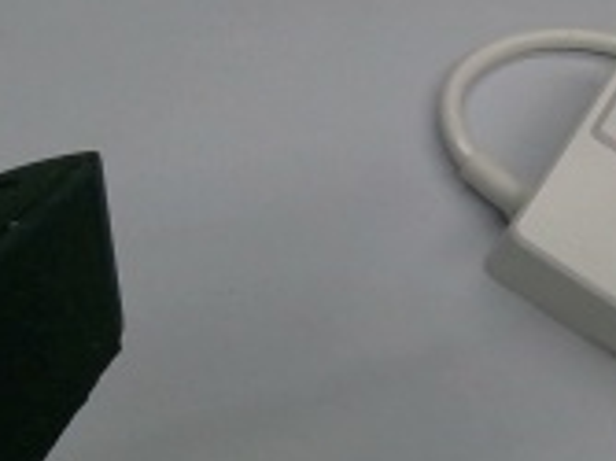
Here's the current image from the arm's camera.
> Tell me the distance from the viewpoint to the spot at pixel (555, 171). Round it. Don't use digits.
Twenty-two centimetres.
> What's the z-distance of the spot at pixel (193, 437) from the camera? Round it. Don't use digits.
Twenty-one centimetres.
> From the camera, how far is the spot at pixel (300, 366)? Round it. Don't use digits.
Twenty-two centimetres.
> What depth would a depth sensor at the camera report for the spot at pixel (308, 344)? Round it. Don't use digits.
Twenty-two centimetres.
